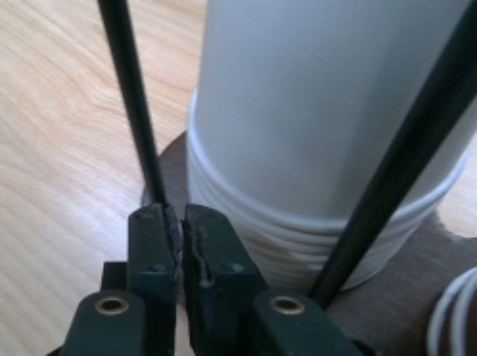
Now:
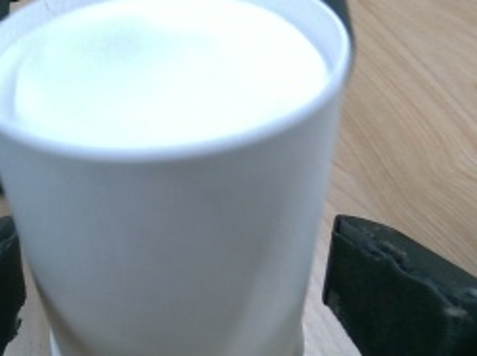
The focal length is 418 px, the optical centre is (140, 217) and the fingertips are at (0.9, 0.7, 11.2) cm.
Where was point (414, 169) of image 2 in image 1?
[58, 117]
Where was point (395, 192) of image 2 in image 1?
[47, 145]
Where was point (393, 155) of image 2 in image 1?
[39, 111]
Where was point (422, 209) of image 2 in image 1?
[71, 151]
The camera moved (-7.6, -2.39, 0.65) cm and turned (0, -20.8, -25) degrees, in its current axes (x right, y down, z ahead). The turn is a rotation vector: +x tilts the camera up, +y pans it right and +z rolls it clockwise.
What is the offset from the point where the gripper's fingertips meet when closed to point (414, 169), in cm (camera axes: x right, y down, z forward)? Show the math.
In image 1: (58, 117)
Lens distortion: small
Corrected for the turn = (58, 117) rotated by (0, 20.8, 25) degrees = (258, 123)
Shift in x = 258 - 414 = -156 px
Pixels from centre = 258 - 140 = 118 px
Depth = (focal length · move right - pixels from centre · move ahead) / shift = (418 · (-7.6) - 118 · 0.65) / (-156) = (-3176.8 - 76.7) / (-156) = -3253.5 / (-156) = 20.9 cm
Right of the camera ≈ 13.9 cm
Down from the camera ≈ -2.4 cm
Offset = (right, down, depth) - fingertips = (13.9, -2.4, 20.9) - (0.9, 0.7, 11.2) = (13.0, -3.1, 9.7) cm
Is that point where the fingertips would close? no
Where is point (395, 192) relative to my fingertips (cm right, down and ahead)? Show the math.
In image 1: (47, 145)
Lens distortion: small
Corrected for the turn = (47, 145) rotated by (0, 20.8, 25) degrees = (235, 145)
Shift in x = 235 - 395 = -160 px
Pixels from centre = 235 - 140 = 95 px
Depth = (focal length · move right - pixels from centre · move ahead) / shift = (418 · (-7.6) - 95 · 0.65) / (-160) = (-3176.8 - 61.75) / (-160) = -3238.55 / (-160) = 20.2 cm
Right of the camera = (x - centre x) · depth / focal length = (395 - 140) · 20.2 / 418 = 12.3 cm
Down from the camera = (y - centre y) · depth / focal length = (192 - 217) · 20.2 / 418 = -1.2 cm
Offset = (right, down, depth) - fingertips = (12.3, -1.2, 20.2) - (0.9, 0.7, 11.2) = (11.4, -1.9, 9.0) cm
Is that point where the fingertips would close? no
